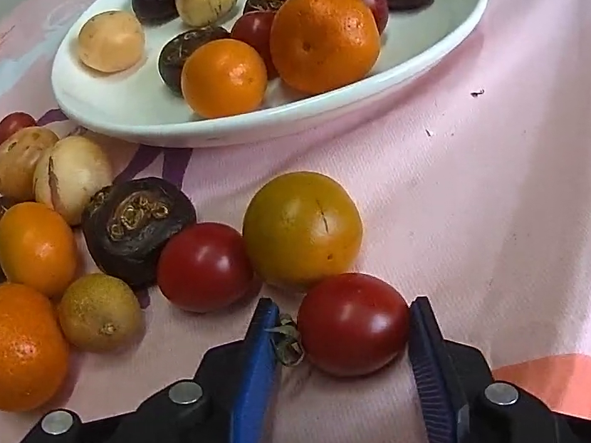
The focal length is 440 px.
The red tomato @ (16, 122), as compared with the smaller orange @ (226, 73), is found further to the left in the image.
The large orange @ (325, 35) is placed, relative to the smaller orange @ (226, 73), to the right in this shot.
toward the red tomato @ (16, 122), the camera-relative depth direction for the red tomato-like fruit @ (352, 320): farther
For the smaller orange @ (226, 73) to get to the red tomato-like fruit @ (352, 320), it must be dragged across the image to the right.
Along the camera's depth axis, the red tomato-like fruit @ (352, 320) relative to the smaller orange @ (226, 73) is closer.
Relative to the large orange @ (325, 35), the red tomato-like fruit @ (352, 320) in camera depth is closer.
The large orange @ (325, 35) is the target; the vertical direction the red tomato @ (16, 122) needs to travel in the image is up.
